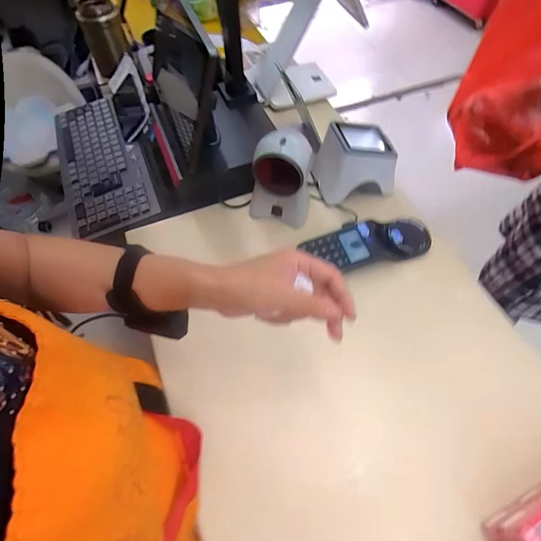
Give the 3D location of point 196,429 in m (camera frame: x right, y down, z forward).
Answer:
(-0.087, 0.188, 0.422)

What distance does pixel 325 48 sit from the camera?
100.9 cm

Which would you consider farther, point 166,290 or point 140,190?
point 140,190

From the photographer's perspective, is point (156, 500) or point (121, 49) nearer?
point (156, 500)

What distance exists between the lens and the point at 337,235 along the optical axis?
56.3cm

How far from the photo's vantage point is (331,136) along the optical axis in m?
0.59

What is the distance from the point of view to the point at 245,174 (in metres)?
0.62

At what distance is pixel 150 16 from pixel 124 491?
4.478ft

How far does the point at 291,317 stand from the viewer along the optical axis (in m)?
0.35

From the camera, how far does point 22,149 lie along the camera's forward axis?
1.27m

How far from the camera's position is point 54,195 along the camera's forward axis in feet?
5.35

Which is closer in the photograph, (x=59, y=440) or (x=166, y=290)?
(x=59, y=440)

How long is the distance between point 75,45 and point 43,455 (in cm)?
183.0

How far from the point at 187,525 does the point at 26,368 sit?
0.28m

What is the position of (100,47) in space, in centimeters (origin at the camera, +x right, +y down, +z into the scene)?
(-40.4, -53.1, 84.7)

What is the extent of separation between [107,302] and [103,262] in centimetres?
4.1

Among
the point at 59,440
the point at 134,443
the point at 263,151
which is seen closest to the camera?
the point at 59,440

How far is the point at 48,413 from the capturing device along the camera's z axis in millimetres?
215

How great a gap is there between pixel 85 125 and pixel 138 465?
74.9 cm

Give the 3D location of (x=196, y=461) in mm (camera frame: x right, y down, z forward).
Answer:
(-84, 218, 407)

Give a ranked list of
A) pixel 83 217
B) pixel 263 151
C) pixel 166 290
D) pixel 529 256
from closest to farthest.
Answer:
pixel 166 290 → pixel 263 151 → pixel 83 217 → pixel 529 256

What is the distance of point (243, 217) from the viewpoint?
63.2cm

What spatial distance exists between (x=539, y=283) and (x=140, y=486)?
92.0cm
